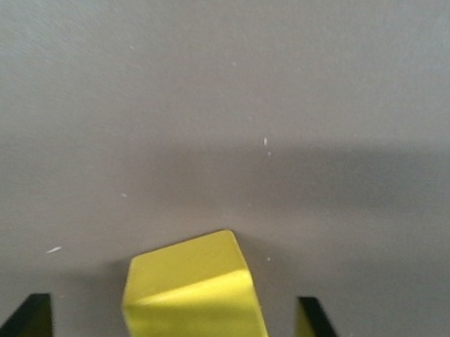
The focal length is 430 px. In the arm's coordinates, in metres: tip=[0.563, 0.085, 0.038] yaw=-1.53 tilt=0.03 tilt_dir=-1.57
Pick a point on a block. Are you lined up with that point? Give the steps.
Block: at (192, 314)
Spot straight below the gripper: (178, 308)
Error right in the picture ≈ 0.005 m
Error up in the picture ≈ 0.001 m
Picture right, in the arm's axes = (cos(yaw), sin(yaw)) = (cos(-1.53), sin(-1.53)) = (0.041, -0.999)
Picture up, in the arm's axes = (-sin(yaw), cos(yaw)) = (0.999, 0.041)
Move = error right × picture right + error up × picture up = 0.005 × (0.041, -0.999) + 0.001 × (0.999, 0.041) = (0.001, -0.005) m
New position = tip + move = (0.563, 0.085) + (0.001, -0.005) = (0.564, 0.080) m
Length of the move = √(0.001² + (-0.005)²) = 0.005 m
Lined up (within 0.02 m)? 0.005 < 0.02, so yes
